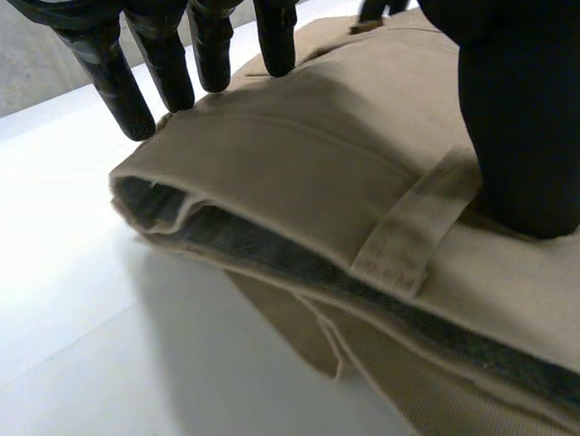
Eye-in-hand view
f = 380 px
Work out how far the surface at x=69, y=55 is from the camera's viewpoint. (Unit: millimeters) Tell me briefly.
The depth of the surface at x=69, y=55 is 592 millimeters.
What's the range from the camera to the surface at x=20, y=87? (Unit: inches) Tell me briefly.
The range from the camera to the surface at x=20, y=87 is 22.4 inches.
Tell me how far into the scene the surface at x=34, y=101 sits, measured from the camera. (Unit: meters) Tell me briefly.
Along the camera's viewing axis, the surface at x=34, y=101 is 0.584 meters out.
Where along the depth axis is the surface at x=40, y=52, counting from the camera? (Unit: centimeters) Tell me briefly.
The surface at x=40, y=52 appears at a camera distance of 56.8 centimeters.
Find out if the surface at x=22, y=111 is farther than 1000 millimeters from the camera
no
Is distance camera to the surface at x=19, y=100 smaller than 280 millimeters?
no
